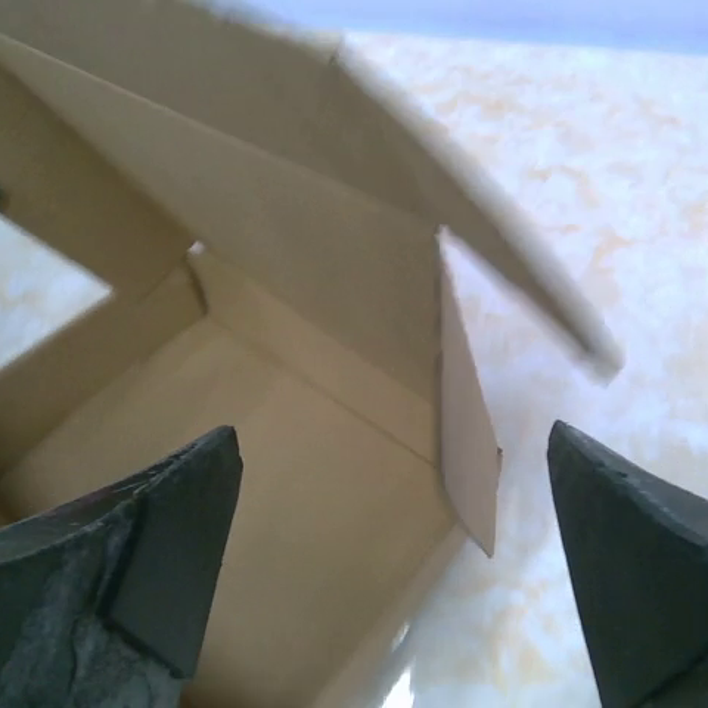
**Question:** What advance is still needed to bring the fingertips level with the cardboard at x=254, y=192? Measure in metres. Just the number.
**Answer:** 0.110

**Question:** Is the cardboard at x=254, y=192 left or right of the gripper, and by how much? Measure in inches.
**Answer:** left 2.2

